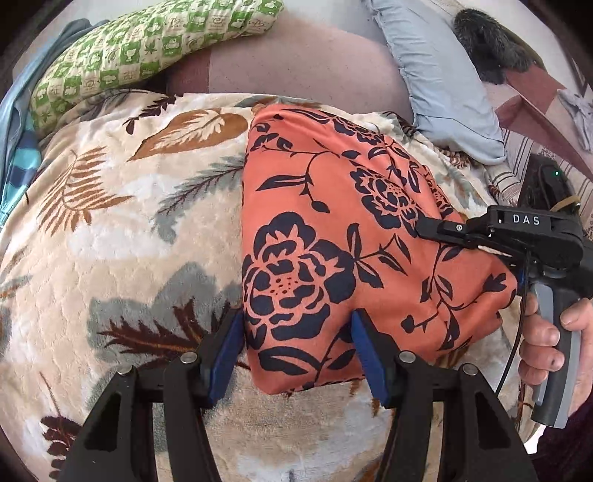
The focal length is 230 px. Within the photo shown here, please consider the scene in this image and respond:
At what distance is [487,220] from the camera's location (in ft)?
0.37

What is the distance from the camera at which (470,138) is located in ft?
1.08

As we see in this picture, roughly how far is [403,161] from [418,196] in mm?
44

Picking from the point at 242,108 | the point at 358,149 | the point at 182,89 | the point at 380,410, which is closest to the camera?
the point at 380,410

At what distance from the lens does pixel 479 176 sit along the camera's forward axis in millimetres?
424

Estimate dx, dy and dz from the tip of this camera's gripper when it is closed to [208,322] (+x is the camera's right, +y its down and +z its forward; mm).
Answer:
(-60, 11, 13)

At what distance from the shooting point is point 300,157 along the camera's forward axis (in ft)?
0.54

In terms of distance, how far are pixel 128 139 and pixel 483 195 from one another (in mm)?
690

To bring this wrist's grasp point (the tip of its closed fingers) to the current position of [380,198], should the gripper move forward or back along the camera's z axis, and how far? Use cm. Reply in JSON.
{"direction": "forward", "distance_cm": 2.9}

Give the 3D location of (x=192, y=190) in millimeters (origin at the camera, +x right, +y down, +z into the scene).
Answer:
(-103, -64, 203)

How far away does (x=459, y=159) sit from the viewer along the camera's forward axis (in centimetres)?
38.6

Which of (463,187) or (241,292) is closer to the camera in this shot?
(241,292)

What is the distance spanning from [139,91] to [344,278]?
44.7 centimetres

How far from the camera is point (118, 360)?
108 mm

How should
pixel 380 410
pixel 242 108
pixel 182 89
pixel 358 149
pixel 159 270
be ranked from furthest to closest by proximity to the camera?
pixel 182 89, pixel 242 108, pixel 358 149, pixel 159 270, pixel 380 410

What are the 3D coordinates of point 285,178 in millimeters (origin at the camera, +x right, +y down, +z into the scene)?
(-7, -52, 149)

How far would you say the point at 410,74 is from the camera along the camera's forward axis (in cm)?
32.7

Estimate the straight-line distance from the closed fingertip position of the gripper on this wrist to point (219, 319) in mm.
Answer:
56

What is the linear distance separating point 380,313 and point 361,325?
2.9 cm

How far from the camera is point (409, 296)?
0.13 meters

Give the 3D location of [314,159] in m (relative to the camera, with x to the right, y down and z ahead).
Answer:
(0.014, -0.073, 0.163)

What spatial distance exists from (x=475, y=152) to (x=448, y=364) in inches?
18.40

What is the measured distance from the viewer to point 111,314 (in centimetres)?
12.3

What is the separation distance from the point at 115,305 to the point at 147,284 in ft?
0.11

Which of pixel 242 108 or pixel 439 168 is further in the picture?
pixel 439 168

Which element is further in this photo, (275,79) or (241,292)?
(275,79)

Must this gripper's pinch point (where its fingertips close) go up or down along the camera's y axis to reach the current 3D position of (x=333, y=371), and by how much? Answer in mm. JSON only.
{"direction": "down", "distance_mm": 27}
